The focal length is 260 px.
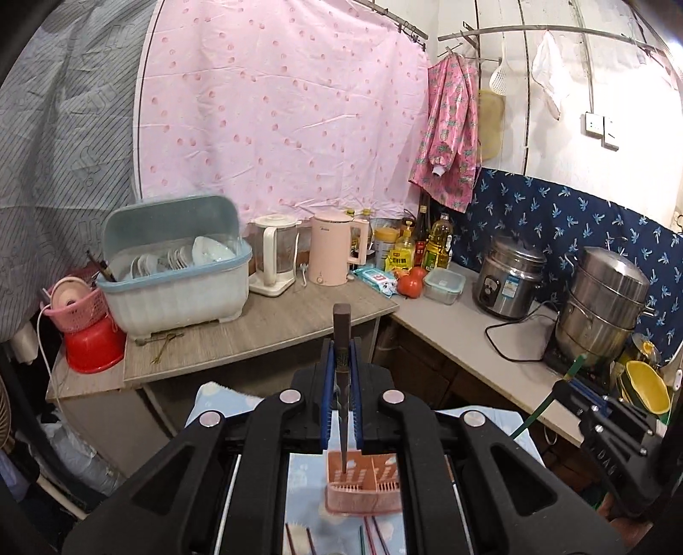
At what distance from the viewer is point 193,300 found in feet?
1.824

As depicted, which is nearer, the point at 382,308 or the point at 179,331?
the point at 179,331

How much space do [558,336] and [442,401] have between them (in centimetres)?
49.2

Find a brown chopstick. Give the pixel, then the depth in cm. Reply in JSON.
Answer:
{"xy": [342, 337], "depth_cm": 11.5}

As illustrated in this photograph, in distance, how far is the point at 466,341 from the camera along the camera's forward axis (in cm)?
71.7

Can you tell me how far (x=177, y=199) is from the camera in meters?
0.557

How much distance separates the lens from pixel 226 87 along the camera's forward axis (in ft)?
1.886

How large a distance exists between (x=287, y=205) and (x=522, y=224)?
3.233ft

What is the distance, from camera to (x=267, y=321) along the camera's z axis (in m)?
0.686

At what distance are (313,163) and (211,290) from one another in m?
0.582

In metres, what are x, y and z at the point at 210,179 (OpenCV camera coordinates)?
(-0.400, -0.299, 0.690)

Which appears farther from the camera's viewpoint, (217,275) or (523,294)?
(523,294)

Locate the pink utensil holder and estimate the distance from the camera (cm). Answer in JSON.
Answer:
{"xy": [363, 491], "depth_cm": 23.6}

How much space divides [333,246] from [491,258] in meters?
0.566

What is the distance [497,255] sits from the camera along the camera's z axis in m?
0.808

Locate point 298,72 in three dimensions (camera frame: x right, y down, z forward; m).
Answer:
(-0.146, -0.693, 0.681)

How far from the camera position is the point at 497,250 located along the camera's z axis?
81.2 cm

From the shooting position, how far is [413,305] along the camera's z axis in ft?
2.934

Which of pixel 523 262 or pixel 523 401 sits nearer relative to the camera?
pixel 523 401
